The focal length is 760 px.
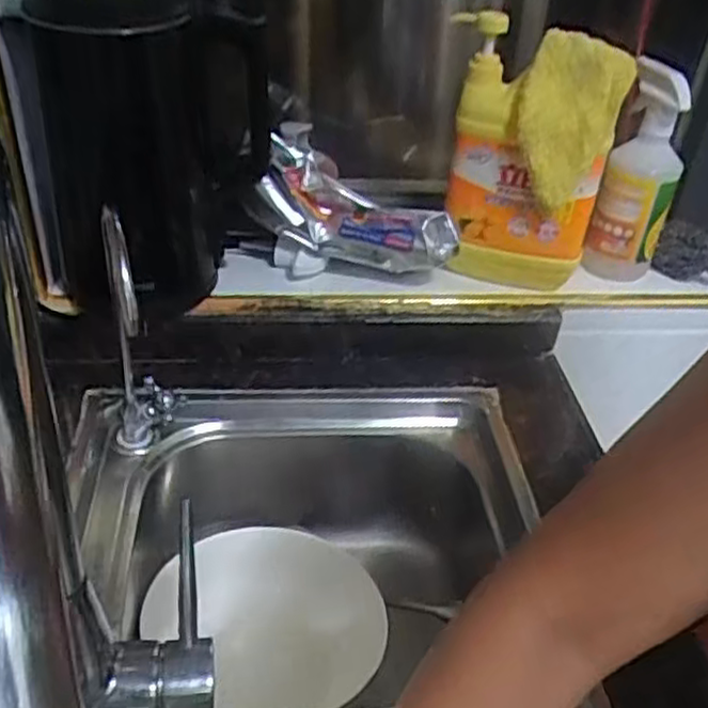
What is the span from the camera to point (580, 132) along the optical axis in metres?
0.715

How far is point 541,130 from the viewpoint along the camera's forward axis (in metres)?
0.722

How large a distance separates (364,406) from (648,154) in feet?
1.291

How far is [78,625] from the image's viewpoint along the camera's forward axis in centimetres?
43.6

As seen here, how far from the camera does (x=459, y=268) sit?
78.9 centimetres

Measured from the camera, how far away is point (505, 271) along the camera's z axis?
800 millimetres

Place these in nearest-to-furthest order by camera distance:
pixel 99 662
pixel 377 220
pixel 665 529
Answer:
pixel 665 529, pixel 99 662, pixel 377 220

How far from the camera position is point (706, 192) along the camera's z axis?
0.889m

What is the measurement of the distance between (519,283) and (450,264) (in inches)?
3.20

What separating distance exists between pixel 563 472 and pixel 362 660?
0.255m

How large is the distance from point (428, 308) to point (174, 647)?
1.432 ft

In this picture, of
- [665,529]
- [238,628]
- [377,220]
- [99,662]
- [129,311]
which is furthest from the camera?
[377,220]

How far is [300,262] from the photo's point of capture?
820 mm

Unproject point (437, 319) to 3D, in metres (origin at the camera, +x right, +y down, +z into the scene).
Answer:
(0.085, -0.035, 0.785)

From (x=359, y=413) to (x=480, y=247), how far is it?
21.8 cm

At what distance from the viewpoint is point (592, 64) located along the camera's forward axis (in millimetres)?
712

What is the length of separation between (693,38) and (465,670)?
2.540 feet

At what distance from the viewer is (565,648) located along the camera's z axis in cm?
33.1

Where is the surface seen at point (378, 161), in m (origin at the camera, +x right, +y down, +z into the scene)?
(0.036, -0.283, 1.144)

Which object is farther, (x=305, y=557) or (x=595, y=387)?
(x=595, y=387)

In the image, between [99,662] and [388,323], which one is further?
[388,323]

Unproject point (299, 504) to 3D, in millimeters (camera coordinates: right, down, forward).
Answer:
(-55, 152, 765)

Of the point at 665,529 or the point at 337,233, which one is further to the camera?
the point at 337,233
